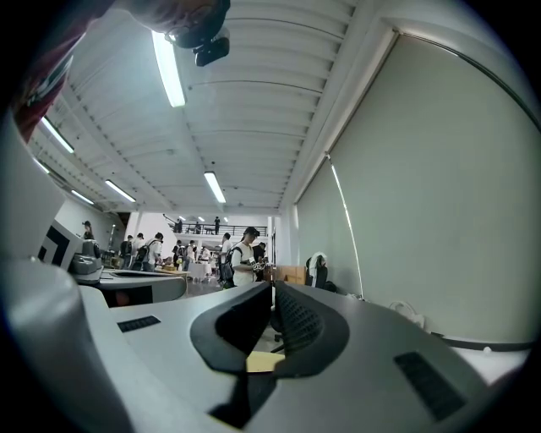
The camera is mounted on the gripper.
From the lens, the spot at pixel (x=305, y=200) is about 272cm away.
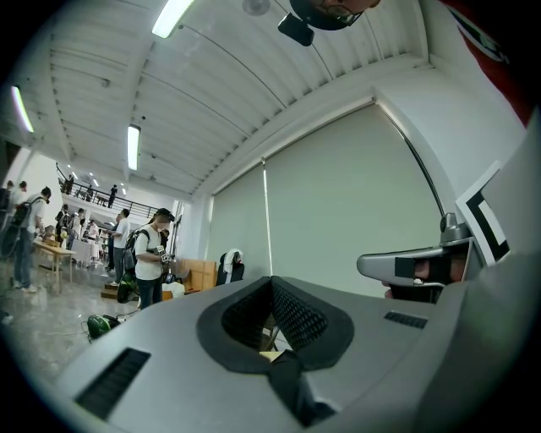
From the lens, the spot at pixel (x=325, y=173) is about 136cm away.
